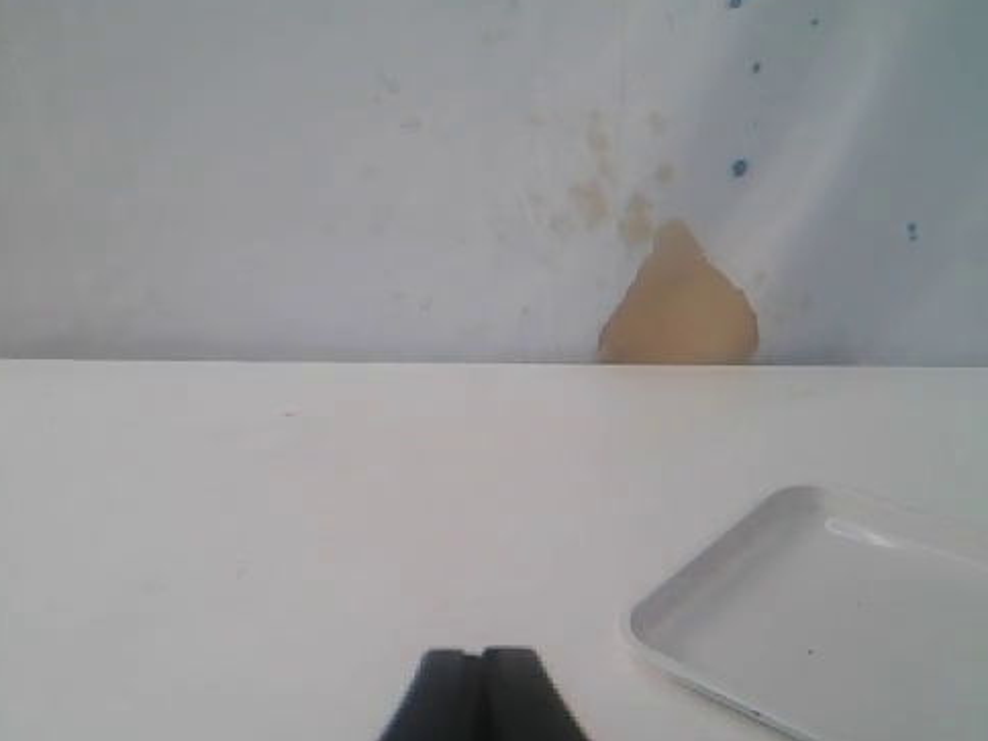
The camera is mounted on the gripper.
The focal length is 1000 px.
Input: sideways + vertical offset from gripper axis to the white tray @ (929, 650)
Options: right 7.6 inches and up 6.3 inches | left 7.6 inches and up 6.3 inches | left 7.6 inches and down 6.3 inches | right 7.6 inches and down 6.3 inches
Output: right 7.6 inches and down 6.3 inches
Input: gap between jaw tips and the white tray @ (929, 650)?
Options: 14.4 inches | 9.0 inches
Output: 14.4 inches
